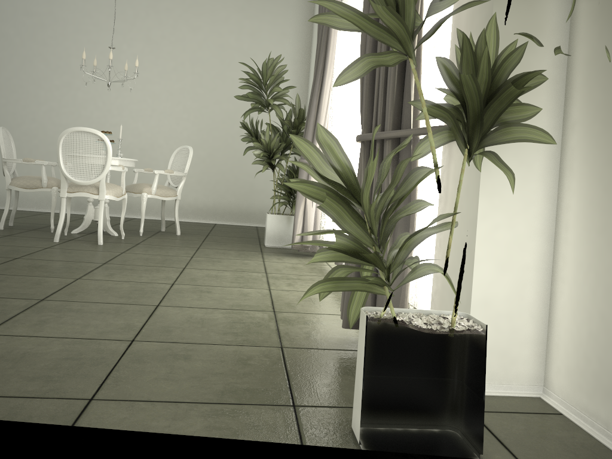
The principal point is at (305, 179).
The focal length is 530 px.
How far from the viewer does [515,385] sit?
1.92m

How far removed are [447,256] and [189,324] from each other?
146cm

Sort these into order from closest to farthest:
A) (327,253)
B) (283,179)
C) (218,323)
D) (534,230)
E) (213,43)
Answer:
(327,253) < (534,230) < (218,323) < (283,179) < (213,43)

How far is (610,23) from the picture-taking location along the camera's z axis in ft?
5.66

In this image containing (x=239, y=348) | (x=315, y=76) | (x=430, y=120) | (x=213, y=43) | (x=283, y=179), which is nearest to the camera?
(x=239, y=348)

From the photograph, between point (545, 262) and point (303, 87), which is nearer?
point (545, 262)

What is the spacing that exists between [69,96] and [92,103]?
0.36 meters

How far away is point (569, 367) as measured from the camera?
179 cm

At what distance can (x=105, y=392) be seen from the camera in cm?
165

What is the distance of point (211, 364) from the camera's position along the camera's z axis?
197 cm

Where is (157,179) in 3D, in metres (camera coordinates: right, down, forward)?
(-1.65, 0.00, 5.87)

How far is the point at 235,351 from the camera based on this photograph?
2.14 metres

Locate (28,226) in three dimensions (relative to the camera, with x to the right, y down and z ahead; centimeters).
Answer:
(-309, 52, 588)

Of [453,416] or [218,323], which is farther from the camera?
[218,323]

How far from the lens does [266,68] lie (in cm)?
554

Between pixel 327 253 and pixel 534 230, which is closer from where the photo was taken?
pixel 327 253

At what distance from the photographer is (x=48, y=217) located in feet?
22.9

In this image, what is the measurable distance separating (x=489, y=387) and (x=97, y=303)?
1942 mm

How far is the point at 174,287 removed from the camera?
10.7 ft

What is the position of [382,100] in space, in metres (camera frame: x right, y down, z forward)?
(0.34, -0.35, 2.36)

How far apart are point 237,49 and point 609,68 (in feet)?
22.9

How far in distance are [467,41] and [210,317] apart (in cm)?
180

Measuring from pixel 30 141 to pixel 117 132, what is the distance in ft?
4.13
